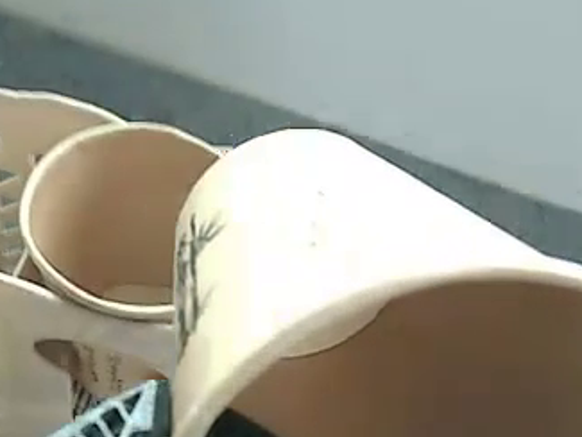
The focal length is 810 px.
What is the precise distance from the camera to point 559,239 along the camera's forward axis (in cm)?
51.1

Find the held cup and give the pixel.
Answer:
(402, 360)

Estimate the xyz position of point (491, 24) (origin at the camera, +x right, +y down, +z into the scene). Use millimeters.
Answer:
(107, -104, 451)

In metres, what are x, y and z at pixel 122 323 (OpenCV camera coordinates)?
(-0.050, 0.031, 0.236)

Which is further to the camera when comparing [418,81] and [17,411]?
[418,81]

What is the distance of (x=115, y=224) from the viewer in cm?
30.5

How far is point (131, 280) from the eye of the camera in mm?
334

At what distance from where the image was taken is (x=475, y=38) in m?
0.459

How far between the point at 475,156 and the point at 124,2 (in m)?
0.238

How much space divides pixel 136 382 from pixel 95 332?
3.8 cm

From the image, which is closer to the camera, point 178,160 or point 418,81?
point 178,160

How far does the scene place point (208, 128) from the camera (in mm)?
503

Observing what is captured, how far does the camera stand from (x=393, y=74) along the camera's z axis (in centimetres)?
48.9

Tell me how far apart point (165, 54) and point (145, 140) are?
264 millimetres

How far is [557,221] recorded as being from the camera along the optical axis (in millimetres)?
519

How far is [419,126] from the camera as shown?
513mm
